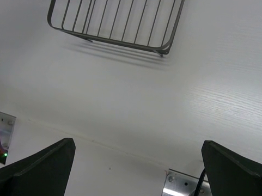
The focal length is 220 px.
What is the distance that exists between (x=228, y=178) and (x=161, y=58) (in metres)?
0.382

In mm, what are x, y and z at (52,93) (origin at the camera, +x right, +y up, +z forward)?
(-195, 9, 540)

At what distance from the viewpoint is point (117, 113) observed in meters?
0.477

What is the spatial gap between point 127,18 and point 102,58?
0.346ft

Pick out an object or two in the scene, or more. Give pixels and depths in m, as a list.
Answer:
- rack (106, 38): 0.412 m

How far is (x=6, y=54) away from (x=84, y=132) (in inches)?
12.64

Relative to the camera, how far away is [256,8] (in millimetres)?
410

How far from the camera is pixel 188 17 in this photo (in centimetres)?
44.9

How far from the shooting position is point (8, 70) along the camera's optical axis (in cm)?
59.4

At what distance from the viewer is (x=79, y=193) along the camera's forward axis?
48.3 centimetres

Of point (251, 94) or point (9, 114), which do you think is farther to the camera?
point (9, 114)

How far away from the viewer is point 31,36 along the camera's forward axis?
57.9cm

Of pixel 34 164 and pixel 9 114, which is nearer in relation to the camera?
pixel 34 164

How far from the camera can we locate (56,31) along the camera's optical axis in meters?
0.555

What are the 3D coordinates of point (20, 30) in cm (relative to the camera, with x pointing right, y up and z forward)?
(-29.2, 18.0, 59.3)

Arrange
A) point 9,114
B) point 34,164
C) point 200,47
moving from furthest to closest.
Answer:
1. point 9,114
2. point 200,47
3. point 34,164

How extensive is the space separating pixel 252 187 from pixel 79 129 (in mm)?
458

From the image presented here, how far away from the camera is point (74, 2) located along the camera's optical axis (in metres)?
0.546
